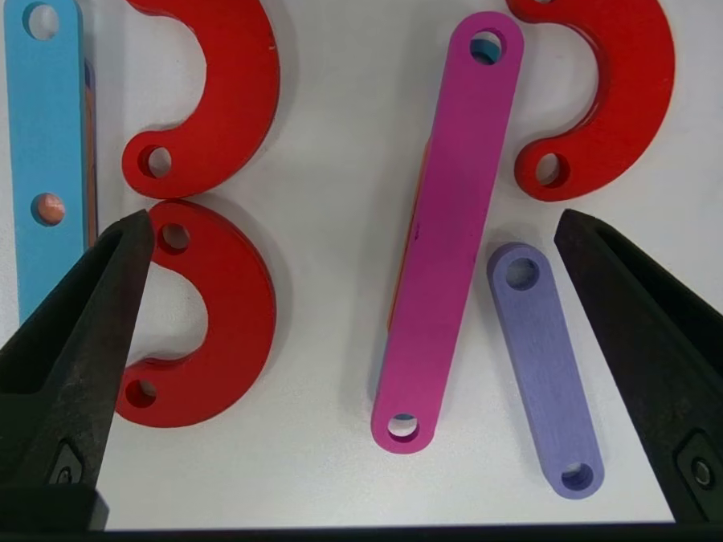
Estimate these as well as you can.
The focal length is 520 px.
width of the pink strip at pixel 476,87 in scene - 2.0 centimetres
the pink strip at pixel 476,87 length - 13.2 centimetres
